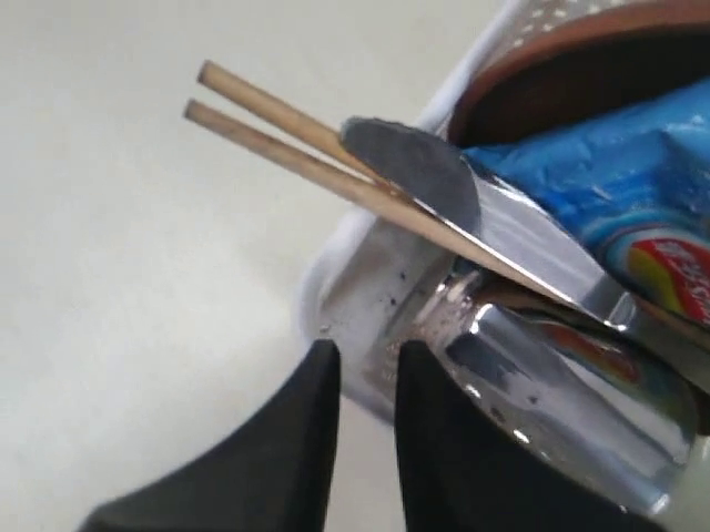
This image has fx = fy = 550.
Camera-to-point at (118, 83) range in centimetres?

The point at (118, 83) has a depth from the camera of 21.2 cm.

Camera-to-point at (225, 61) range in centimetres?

The point at (225, 61) has a depth from the camera of 22.0 cm.

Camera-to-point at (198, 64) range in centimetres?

The point at (198, 64) has a depth from the camera of 21.8 cm.

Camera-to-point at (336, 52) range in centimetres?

The point at (336, 52) has a depth from the camera of 22.8 cm.

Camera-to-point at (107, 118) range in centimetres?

The point at (107, 118) has a depth from the camera of 20.9 cm.

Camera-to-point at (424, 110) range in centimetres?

The point at (424, 110) has a depth from the camera of 21.7 cm.

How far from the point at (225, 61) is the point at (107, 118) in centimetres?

Going straight from the point at (107, 118) to the point at (225, 61) covers 5.0 cm.

